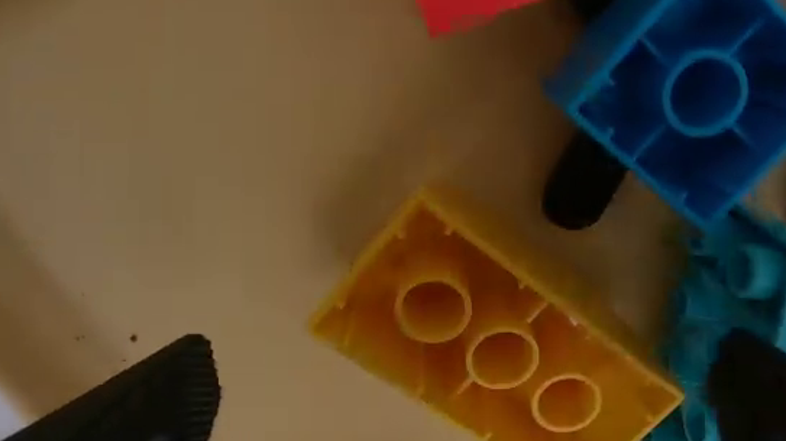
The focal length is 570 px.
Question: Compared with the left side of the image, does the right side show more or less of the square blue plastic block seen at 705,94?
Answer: More.

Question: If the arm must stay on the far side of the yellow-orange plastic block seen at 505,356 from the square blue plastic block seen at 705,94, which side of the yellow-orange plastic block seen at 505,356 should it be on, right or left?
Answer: Left.

